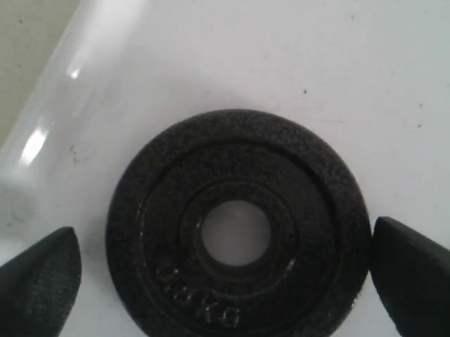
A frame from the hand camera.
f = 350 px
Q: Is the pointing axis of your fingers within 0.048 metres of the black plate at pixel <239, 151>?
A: yes
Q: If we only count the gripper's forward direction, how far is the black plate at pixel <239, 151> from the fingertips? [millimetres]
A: ~14 millimetres
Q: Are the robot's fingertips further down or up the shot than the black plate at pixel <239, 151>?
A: down
